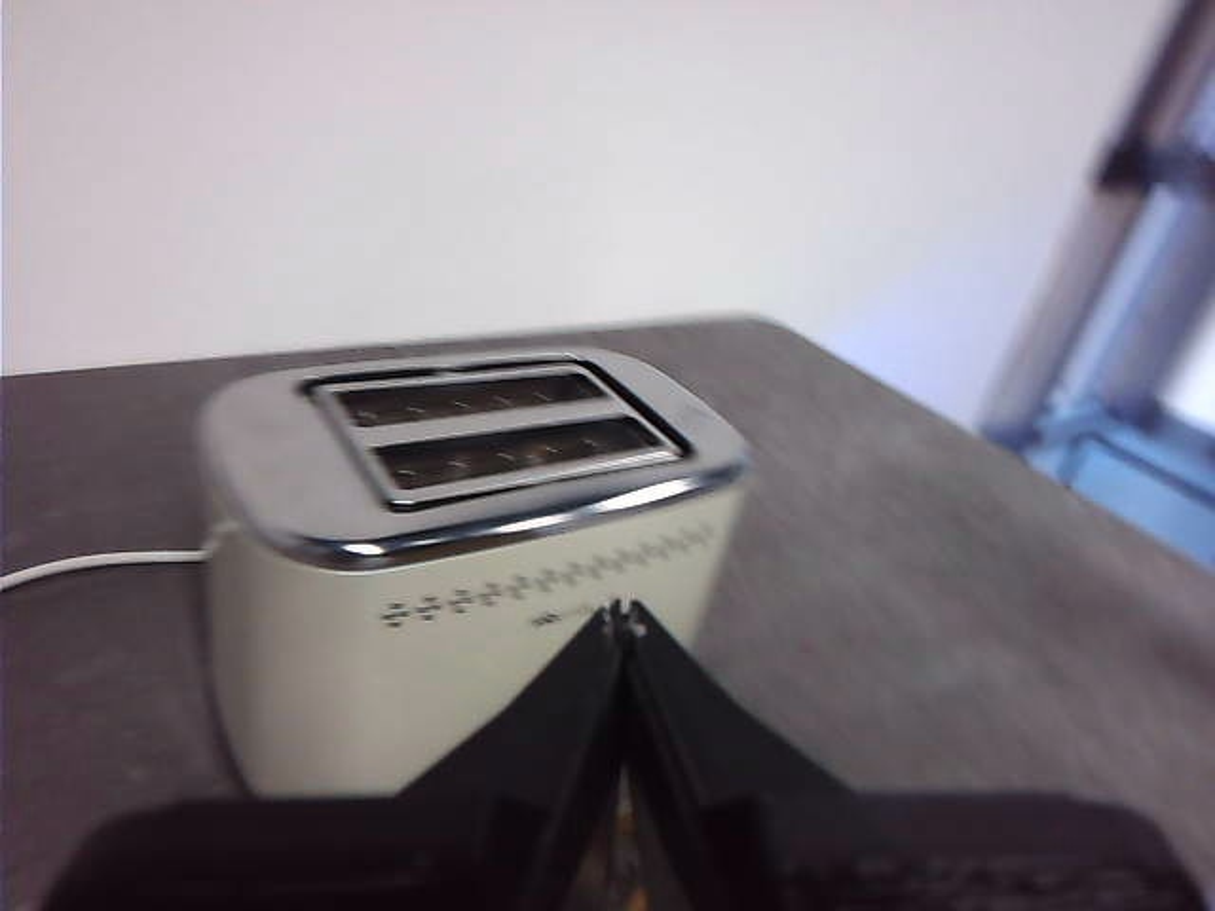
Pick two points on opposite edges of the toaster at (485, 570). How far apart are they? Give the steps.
Actual span ≈ 24.2 cm
Edge pixels: (208, 586), (720, 557)
Apparent span = √((720 − 208)² + (586 − 557)²) = 513 px
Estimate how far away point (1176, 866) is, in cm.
5.3
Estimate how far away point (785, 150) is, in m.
1.076
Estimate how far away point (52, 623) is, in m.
0.487
